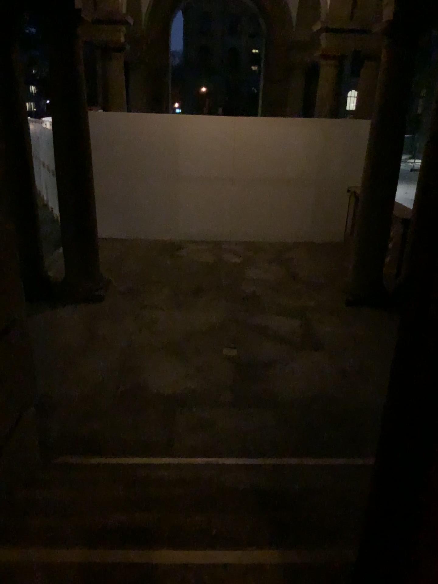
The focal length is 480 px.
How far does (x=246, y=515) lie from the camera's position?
7.11 ft

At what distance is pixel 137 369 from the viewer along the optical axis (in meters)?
4.44

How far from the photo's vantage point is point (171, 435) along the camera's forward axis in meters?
3.54

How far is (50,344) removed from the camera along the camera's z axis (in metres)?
4.84

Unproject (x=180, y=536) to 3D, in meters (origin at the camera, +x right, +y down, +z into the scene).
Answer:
(-0.15, 1.00, 1.92)

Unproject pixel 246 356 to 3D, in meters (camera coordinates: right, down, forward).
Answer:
(0.28, 0.69, 4.74)

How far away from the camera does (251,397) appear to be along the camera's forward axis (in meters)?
4.09

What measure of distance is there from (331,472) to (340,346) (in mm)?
2145

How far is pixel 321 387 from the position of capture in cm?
423

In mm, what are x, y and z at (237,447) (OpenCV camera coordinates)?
(135, 1141, 3412)

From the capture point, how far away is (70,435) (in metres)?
3.46

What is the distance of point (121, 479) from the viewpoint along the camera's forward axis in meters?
2.70

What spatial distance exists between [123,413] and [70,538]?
1910 millimetres

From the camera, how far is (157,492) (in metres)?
2.47
